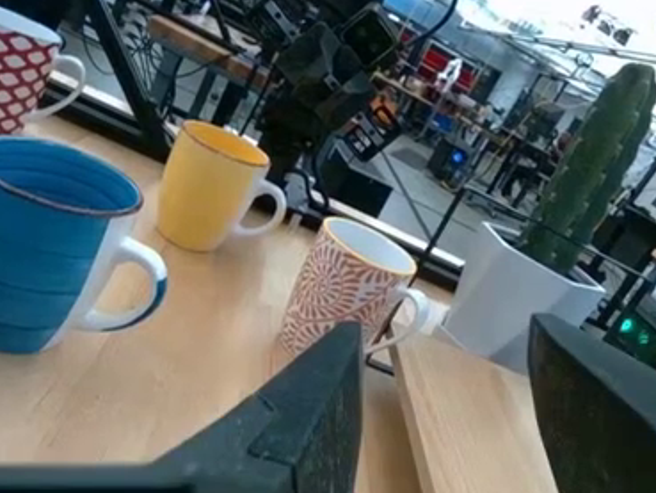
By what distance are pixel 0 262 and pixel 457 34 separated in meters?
5.212

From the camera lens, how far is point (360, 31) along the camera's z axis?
568 millimetres

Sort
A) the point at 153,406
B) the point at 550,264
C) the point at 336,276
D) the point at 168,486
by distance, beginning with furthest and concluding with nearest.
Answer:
the point at 550,264, the point at 336,276, the point at 153,406, the point at 168,486

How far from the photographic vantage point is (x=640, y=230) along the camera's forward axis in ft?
11.027

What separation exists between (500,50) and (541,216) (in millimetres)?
4693

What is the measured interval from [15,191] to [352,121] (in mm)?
390

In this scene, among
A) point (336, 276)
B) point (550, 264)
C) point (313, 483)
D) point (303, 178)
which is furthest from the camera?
point (303, 178)

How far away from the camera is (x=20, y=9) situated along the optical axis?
0.698m

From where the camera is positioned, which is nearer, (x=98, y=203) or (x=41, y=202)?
(x=41, y=202)

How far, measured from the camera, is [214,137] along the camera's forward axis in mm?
569

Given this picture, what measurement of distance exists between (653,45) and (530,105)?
1078mm

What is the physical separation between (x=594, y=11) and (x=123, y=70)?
5.016 m

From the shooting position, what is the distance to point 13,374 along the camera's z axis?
12.10 inches

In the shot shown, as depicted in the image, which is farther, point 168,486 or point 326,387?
point 326,387

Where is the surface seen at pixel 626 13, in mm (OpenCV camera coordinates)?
(2462, -1920, 4583)

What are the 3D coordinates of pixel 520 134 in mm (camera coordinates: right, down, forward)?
(1594, -926, 4692)

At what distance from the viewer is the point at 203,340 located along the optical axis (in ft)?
1.344

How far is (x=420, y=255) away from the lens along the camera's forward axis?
80.9cm

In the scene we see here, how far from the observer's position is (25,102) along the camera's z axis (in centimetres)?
56.9

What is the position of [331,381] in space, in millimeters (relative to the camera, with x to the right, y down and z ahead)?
(1, 18, 78)

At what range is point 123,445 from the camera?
11.72 inches

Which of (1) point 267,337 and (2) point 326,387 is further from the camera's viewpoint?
(1) point 267,337

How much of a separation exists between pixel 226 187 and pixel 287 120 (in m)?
0.196
